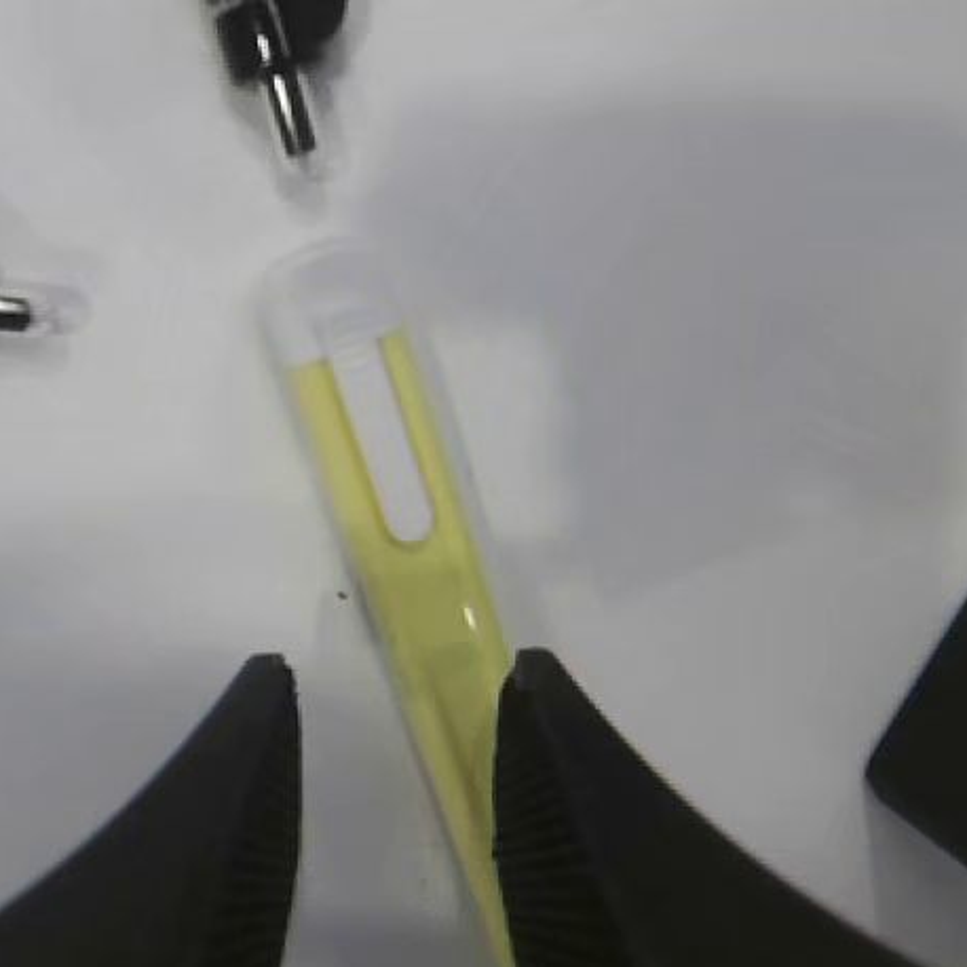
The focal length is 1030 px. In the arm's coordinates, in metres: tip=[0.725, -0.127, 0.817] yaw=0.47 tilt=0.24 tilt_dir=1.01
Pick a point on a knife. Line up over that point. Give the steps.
Knife: at (391, 531)
Spot straight below the gripper: (369, 629)
Offset right in the image ≈ 0.003 m
Offset up in the image ≈ 0.014 m
Image right, in the arm's axes = (cos(yaw), sin(yaw)) = (cos(0.47), sin(0.47)) = (0.892, 0.453)
Image up, in the arm's axes = (-sin(yaw), cos(yaw)) = (-0.453, 0.892)
Move = offset right × image right + offset up × image up = 0.003 × (0.892, 0.453) + 0.014 × (-0.453, 0.892) = (-0.004, 0.014) m
Goal = tip + move = (0.725, -0.127) + (-0.004, 0.014) = (0.721, -0.113) m
Distance to move = √((-0.004)² + 0.014²) = 0.015 m
Lined up already (within 0.02 m)? 0.015 < 0.02, so yes
